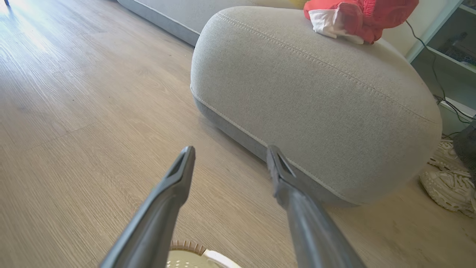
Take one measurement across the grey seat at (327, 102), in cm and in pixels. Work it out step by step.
True span ≈ 53.3 cm
Edges: (207, 21), (422, 167)
Span in pixels = √((422 − 207)² + (167 − 21)²) = 260 px
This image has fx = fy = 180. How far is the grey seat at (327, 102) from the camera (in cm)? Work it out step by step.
Depth = focal length × true span ÷ span in pixels = 180 × 53.3 ÷ 260 = 36.9 cm
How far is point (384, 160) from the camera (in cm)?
32.4
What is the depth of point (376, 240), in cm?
47.0
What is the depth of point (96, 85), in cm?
61.1
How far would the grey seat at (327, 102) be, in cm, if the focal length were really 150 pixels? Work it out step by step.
Depth = focal length × true span ÷ span in pixels = 150 × 53.3 ÷ 260 = 30.8 cm
